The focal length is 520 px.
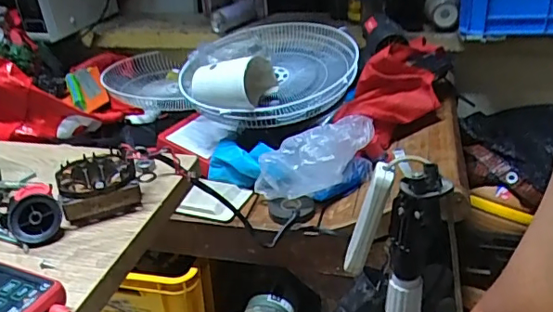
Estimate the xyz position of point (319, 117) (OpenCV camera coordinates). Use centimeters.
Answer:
(9.9, -8.9, 119.5)

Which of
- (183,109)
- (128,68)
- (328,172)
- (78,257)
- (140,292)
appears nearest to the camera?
(78,257)

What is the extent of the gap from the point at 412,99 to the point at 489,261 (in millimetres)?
411

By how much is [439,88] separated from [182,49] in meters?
0.764

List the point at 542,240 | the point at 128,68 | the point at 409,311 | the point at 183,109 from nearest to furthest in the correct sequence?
the point at 542,240 < the point at 409,311 < the point at 183,109 < the point at 128,68

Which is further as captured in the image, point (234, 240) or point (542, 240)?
point (234, 240)

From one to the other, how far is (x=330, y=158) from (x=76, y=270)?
0.670m

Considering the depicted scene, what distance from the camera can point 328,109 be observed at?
3.900 feet

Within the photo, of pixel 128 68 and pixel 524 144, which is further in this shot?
pixel 128 68

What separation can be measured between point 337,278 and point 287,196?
0.193m

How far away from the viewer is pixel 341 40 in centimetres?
137.7

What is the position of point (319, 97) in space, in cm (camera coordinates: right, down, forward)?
(9.5, -13.0, 114.9)

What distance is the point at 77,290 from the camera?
0.407 meters

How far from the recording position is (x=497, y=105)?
1491 mm

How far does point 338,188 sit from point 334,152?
0.098 meters

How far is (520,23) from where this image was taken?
4.188 ft

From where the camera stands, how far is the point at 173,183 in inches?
21.14

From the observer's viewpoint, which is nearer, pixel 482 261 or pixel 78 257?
pixel 78 257

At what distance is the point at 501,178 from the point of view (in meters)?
1.170

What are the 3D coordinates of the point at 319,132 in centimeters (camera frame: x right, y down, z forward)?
(8.7, -4.8, 104.9)

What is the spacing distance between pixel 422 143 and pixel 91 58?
1035 millimetres

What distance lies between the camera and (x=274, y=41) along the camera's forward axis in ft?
4.653

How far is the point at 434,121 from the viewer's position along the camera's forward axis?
3.870ft
